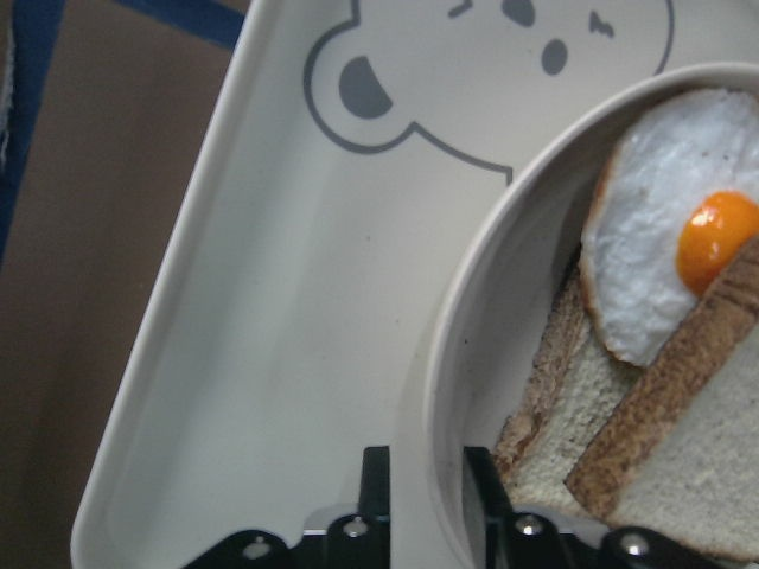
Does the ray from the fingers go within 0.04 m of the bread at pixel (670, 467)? no
